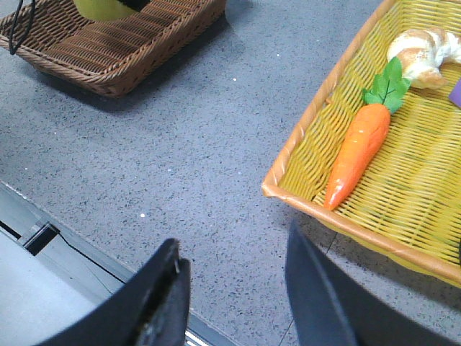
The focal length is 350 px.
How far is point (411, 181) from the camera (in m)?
0.366
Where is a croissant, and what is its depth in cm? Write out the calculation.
Location: (421, 54)
Endpoints: (423, 29), (423, 88)
Size in the image = 88 - 29 = 59 px
True size ≈ 7.4 cm
Depth = focal length · true size / size in the image = 350 · 7.4 / 59 = 43.9 cm
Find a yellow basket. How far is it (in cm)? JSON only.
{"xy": [310, 108], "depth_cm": 36.3}
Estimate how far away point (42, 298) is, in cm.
105.2
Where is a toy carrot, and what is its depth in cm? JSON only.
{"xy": [358, 148], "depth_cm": 35.9}
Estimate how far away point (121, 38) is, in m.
0.570
